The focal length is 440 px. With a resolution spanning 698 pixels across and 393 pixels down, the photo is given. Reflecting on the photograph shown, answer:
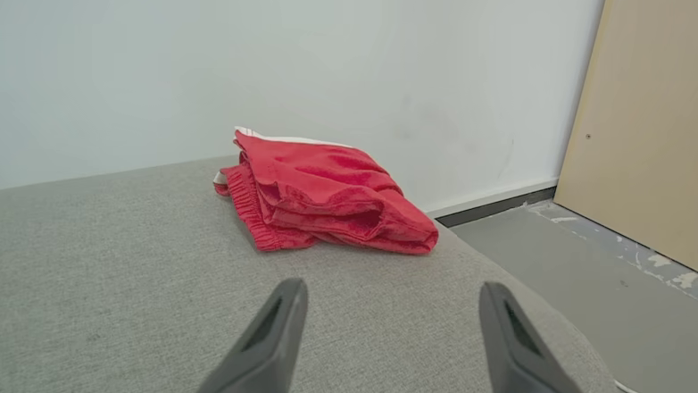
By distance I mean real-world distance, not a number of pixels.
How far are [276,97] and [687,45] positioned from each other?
2.743 ft

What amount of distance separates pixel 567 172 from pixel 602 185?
0.106 meters

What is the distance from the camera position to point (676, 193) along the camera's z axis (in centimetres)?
91.6

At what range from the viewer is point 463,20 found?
2.827 feet

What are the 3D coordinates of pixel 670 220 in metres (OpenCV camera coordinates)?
(0.739, 0.052, 0.933)

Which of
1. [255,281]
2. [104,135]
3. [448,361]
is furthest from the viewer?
[104,135]

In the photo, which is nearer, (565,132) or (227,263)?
(227,263)

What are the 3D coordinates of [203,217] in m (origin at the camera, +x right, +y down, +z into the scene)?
(-0.122, 0.019, 0.390)

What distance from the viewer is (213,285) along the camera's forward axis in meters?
0.307

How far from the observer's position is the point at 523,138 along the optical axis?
1066 millimetres

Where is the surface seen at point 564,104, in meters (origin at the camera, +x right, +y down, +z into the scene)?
(0.546, -0.235, 1.084)

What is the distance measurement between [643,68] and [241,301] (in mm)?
1031

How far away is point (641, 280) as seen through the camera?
883 mm

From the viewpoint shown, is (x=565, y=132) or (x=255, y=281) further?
(x=565, y=132)

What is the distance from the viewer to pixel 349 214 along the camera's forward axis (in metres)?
0.353

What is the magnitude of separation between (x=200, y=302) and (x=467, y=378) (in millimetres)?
176

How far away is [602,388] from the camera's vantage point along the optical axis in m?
0.250

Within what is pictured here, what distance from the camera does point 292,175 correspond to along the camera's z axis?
1.156 ft

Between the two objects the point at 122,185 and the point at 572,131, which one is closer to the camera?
the point at 122,185

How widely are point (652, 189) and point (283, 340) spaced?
112.9cm

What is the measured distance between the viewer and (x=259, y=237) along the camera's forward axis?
335 millimetres

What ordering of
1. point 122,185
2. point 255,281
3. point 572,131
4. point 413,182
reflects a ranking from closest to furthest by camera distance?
1. point 255,281
2. point 122,185
3. point 413,182
4. point 572,131

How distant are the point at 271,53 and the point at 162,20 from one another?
15.8 centimetres
